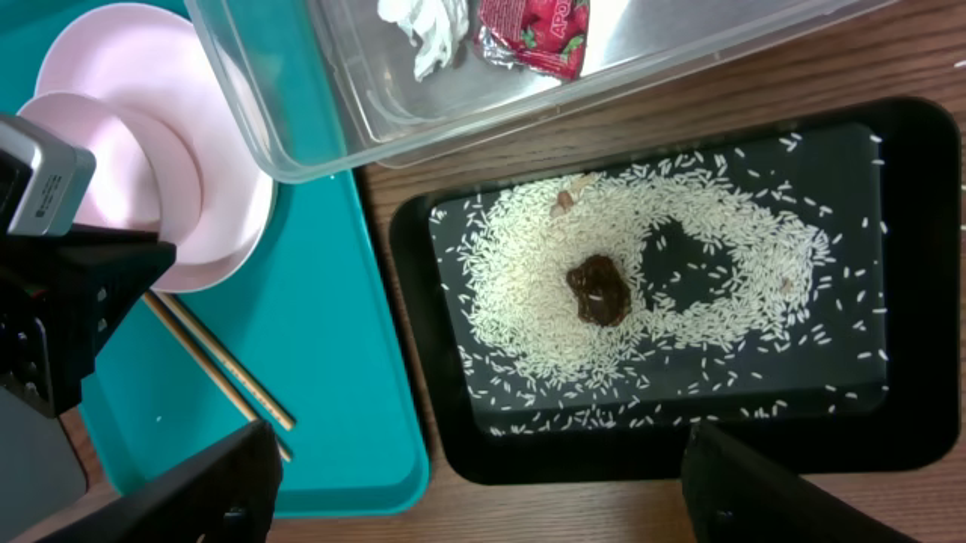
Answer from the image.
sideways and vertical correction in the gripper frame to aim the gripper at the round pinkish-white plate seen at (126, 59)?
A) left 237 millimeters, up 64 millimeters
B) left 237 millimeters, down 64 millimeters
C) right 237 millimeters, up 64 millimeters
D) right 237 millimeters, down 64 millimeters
A)
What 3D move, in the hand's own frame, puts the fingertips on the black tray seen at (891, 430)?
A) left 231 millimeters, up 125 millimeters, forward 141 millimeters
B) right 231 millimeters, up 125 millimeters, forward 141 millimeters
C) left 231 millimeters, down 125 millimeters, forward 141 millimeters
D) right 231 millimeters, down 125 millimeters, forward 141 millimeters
D)
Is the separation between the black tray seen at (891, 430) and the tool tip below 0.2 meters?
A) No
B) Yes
A)
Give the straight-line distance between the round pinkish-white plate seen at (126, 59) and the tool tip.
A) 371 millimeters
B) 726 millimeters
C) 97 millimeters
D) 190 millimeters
A)
